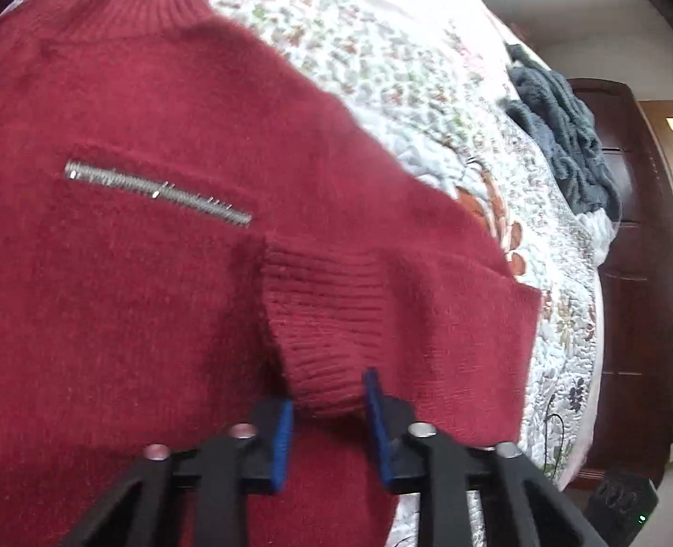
The spot at [428, 202] is more remote from the camera than the zipper seen at [156, 192] by 10.1cm.
The spot at [452, 290] is more remote from the camera than the spot at [269, 229] by 4.6cm.
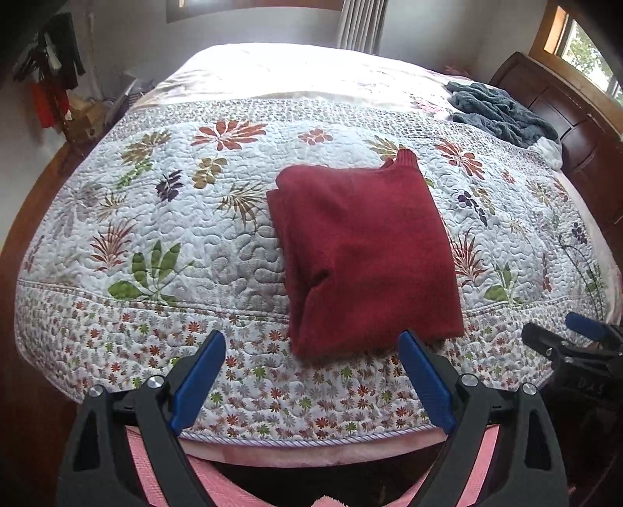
The spot at [471, 115] is more remote from the camera than the spot at [168, 407] by 58.6cm.
